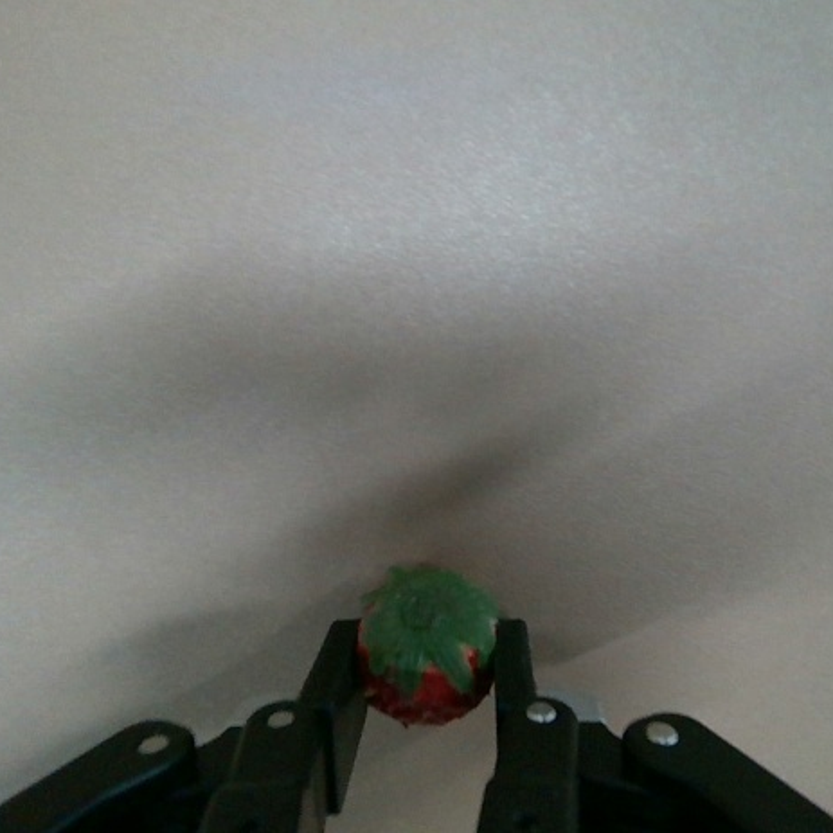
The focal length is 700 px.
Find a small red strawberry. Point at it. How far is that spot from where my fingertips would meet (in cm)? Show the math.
Where the fingertips would meet: at (428, 657), depth ~ 16.4 cm
Small red strawberry: at (427, 626), depth ~ 14.5 cm
Forward = object depth - fingertip depth = 14.5 - 16.4 = -1.9 cm
Right of the fingertips ~ 0.1 cm
Down from the fingertips ~ -1.3 cm
Total distance = sqrt(forward**2 + right**2 + down**2) = sqrt((-1.9)**2 + 0.1**2 + (-1.3)**2) = 2.3 cm
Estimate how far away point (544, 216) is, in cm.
15.1
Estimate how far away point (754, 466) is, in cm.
16.2
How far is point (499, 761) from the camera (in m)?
0.102
